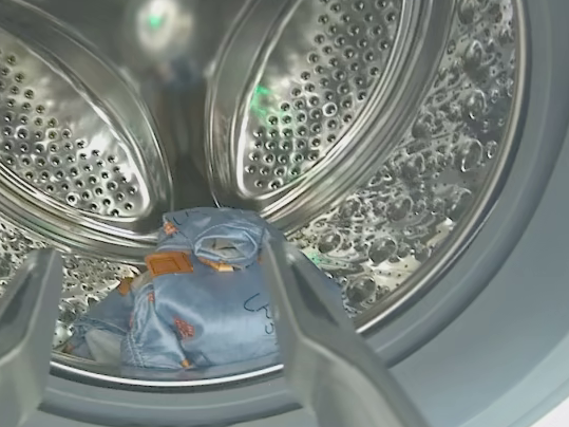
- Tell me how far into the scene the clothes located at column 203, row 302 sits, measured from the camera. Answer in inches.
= 13.9
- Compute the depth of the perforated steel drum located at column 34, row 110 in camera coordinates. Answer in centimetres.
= 44.7
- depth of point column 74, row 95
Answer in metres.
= 0.461
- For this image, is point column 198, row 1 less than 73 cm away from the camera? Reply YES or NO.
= YES
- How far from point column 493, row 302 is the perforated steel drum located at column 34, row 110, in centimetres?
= 39.9
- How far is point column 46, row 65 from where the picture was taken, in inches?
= 17.5
